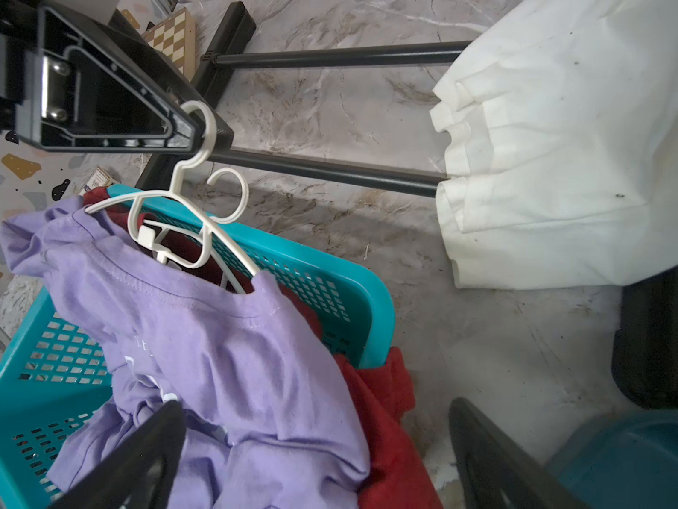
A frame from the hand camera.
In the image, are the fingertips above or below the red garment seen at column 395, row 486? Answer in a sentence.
The fingertips appear above the red garment seen at column 395, row 486 in the image.
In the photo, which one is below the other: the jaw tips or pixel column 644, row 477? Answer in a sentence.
In the photo, pixel column 644, row 477 is below the jaw tips.
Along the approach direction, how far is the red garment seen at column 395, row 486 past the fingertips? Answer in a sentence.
The forward offset of the red garment seen at column 395, row 486 from the gripper's fingertips along the gripper's pointing direction is 10 mm.
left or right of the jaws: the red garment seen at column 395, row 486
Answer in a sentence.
Compared with the jaws, the red garment seen at column 395, row 486 is off to the right.
